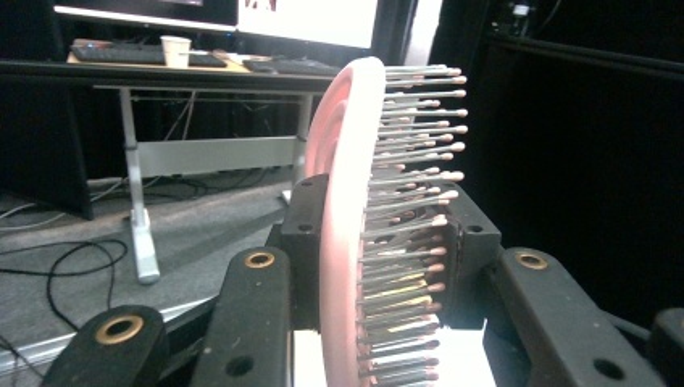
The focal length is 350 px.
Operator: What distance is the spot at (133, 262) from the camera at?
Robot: ~1.37 m
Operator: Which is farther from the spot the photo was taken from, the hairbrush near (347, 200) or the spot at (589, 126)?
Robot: the spot at (589, 126)
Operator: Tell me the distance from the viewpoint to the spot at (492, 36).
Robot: ~1.26 m
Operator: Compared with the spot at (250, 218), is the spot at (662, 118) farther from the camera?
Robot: no
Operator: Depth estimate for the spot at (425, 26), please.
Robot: ~2.22 m
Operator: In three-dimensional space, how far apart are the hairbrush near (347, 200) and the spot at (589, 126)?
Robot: ~1.24 m
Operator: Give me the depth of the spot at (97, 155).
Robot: ~1.70 m
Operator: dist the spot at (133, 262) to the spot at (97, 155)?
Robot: ~0.68 m
